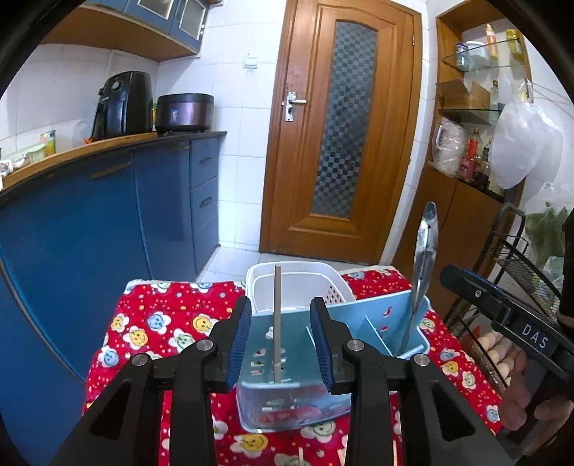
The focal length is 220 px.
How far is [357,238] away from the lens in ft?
4.706

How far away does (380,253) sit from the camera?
1475 mm

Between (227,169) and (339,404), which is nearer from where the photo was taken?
(339,404)

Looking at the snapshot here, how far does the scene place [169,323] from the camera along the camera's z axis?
0.941 feet

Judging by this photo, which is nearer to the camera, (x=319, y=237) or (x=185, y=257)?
(x=185, y=257)

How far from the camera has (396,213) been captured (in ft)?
4.355

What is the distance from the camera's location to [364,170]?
121.4 cm

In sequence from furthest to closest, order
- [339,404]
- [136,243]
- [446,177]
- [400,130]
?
[400,130] → [446,177] → [136,243] → [339,404]

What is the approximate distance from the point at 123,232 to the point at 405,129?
1.476 metres

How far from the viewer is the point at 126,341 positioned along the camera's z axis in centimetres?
24.0

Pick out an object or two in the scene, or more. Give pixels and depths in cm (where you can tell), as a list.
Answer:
- white basket [287, 266]: 32.1 cm
- red cloth [172, 323]: 28.9 cm
- wooden chopstick [277, 305]
- light blue divided utensil holder [373, 308]: 19.3 cm
- wooden door [341, 125]: 110.3 cm

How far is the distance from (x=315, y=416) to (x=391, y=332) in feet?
0.434

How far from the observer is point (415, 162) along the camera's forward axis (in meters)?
1.144

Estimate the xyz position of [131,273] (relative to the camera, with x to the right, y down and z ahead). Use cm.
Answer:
(-47.7, 8.8, 58.0)

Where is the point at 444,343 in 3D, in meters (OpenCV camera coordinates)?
(0.284, 0.171, 0.285)

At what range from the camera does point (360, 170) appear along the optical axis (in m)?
1.225

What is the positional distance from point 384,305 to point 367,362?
14.7cm

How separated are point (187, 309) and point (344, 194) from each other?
1.200 metres
